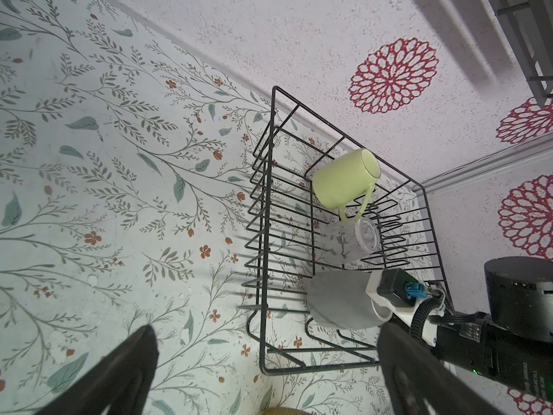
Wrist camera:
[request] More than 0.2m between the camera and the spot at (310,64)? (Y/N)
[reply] Y
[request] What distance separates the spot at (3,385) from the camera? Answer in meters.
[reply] Looks like 0.189m.
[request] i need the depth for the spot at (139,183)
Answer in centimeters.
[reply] Approximately 29.3cm.
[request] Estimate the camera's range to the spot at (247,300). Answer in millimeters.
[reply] Roughly 330mm from the viewpoint.
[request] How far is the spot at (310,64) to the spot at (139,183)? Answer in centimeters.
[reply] My estimate is 37.3cm.
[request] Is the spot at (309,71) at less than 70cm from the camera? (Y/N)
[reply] Y
